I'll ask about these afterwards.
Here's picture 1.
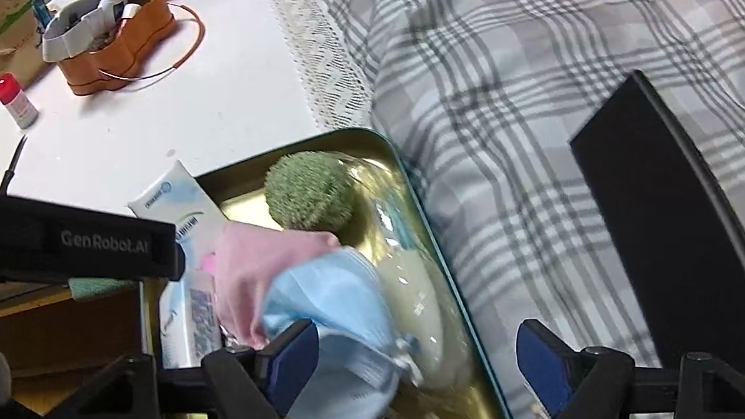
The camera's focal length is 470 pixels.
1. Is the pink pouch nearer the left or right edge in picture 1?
Left
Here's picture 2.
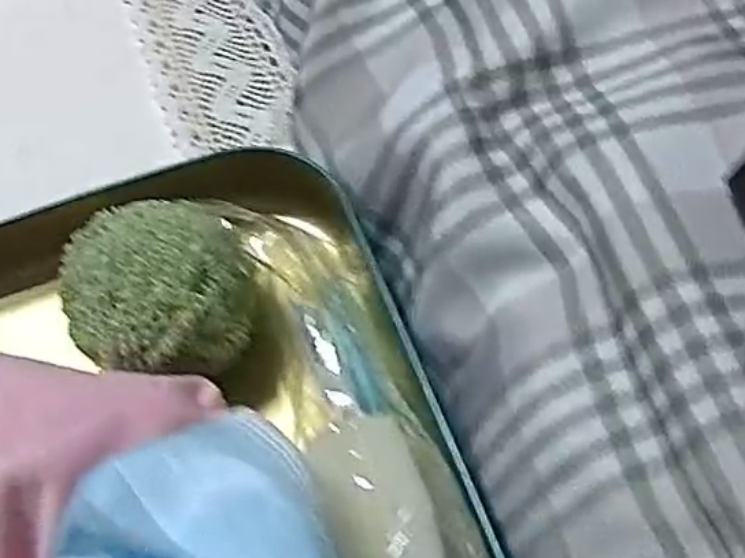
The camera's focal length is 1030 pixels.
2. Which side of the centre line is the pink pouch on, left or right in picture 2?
Left
